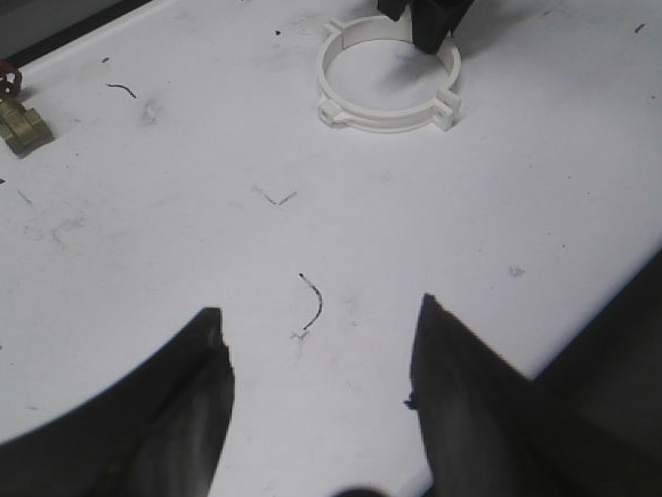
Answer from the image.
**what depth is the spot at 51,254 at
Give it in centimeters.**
41.0 cm, roughly.

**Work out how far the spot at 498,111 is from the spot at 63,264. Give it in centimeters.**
Best guess: 36.0 cm.

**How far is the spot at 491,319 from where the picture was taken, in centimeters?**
I'd estimate 37.3 cm.

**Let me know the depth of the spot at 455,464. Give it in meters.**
It's about 0.096 m away.

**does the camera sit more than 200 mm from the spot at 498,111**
yes

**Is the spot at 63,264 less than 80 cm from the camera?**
yes

